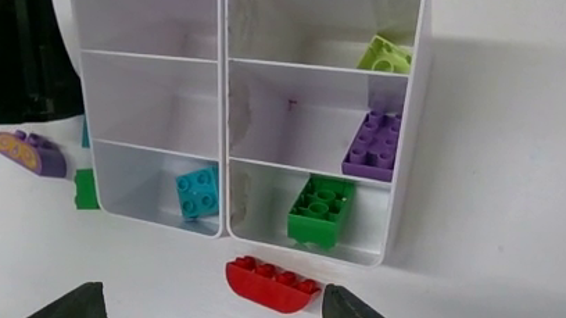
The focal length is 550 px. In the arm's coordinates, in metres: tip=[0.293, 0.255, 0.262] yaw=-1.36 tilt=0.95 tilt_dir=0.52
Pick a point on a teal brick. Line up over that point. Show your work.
Teal brick: pixel (199, 190)
Going straight down, the gripper lands at: (349, 266)
Error right in the image ≈ -0.115 m
Error up in the image ≈ 0.050 m
Image right, in the arm's axes = (cos(yaw), sin(yaw)) = (cos(-1.36), sin(-1.36)) = (0.209, -0.978)
Image up, in the arm's axes = (-sin(yaw), cos(yaw)) = (0.978, 0.209)
Move = error right × image right + error up × image up = -0.115 × (0.209, -0.978) + 0.050 × (0.978, 0.209) = (0.025, 0.123) m
Goal = tip + move = (0.293, 0.255) + (0.025, 0.123) = (0.318, 0.378) m
Distance to move = √(0.025² + 0.123²) = 0.126 m
Lined up to begin with (within 0.02 m)? 0.126 ≥ 0.02, so no
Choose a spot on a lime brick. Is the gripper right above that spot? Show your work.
Lime brick: pixel (384, 54)
Going straight down, the gripper lands at: (349, 266)
Error right in the image ≈ 0.014 m
Error up in the image ≈ 0.135 m
Image right, in the arm's axes = (cos(yaw), sin(yaw)) = (cos(-1.36), sin(-1.36)) = (0.209, -0.978)
Image up, in the arm's axes = (-sin(yaw), cos(yaw)) = (0.978, 0.209)
Move = error right × image right + error up × image up = 0.014 × (0.209, -0.978) + 0.135 × (0.978, 0.209) = (0.135, 0.015) m
Goal = tip + move = (0.293, 0.255) + (0.135, 0.015) = (0.428, 0.270) m
Distance to move = √(0.135² + 0.015²) = 0.136 m
Lined up (within 0.02 m)? 0.136 ≥ 0.02, so no
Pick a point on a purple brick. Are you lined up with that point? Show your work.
Purple brick: pixel (375, 142)
Going straight down, the gripper lands at: (349, 266)
Error right in the image ≈ 0.011 m
Error up in the image ≈ 0.074 m
Image right, in the arm's axes = (cos(yaw), sin(yaw)) = (cos(-1.36), sin(-1.36)) = (0.209, -0.978)
Image up, in the arm's axes = (-sin(yaw), cos(yaw)) = (0.978, 0.209)
Move = error right × image right + error up × image up = 0.011 × (0.209, -0.978) + 0.074 × (0.978, 0.209) = (0.075, 0.005) m
Goal = tip + move = (0.293, 0.255) + (0.075, 0.005) = (0.368, 0.260) m
Distance to move = √(0.075² + 0.005²) = 0.075 m
Lined up (within 0.02 m)? 0.075 ≥ 0.02, so no
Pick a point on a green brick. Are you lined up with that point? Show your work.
Green brick: pixel (321, 207)
Going straight down, the gripper lands at: (349, 266)
Error right in the image ≈ -0.026 m
Error up in the image ≈ 0.036 m
Image right, in the arm's axes = (cos(yaw), sin(yaw)) = (cos(-1.36), sin(-1.36)) = (0.209, -0.978)
Image up, in the arm's axes = (-sin(yaw), cos(yaw)) = (0.978, 0.209)
Move = error right × image right + error up × image up = -0.026 × (0.209, -0.978) + 0.036 × (0.978, 0.209) = (0.030, 0.033) m
Goal = tip + move = (0.293, 0.255) + (0.030, 0.033) = (0.323, 0.288) m
Distance to move = √(0.030² + 0.033²) = 0.045 m
Lined up (within 0.02 m)? 0.045 ≥ 0.02, so no
